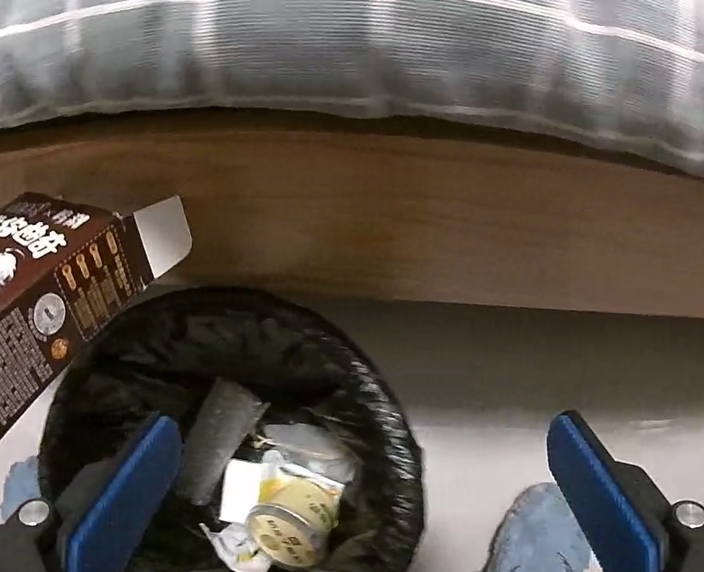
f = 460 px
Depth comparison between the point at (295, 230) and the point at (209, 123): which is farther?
the point at (295, 230)
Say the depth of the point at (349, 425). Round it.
approx. 32 centimeters
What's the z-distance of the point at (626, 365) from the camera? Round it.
approx. 53 centimeters
